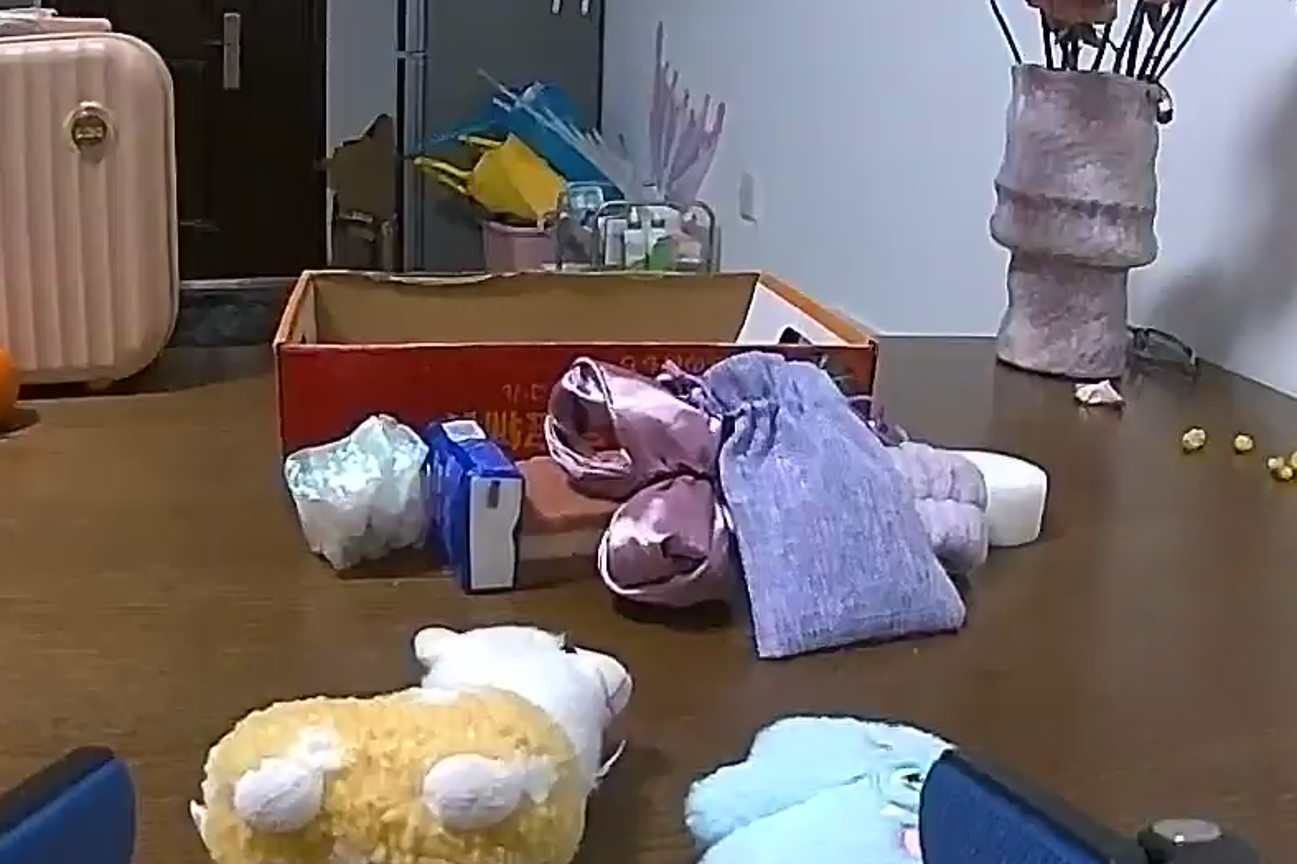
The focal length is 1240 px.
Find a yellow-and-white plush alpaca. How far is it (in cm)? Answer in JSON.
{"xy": [450, 795], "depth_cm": 28.5}
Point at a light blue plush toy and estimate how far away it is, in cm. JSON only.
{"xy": [806, 833], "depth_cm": 29.8}
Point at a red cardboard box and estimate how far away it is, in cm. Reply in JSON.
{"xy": [486, 363], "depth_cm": 62.6}
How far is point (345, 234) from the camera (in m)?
4.826
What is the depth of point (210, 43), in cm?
463.9
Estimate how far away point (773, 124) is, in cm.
208.5
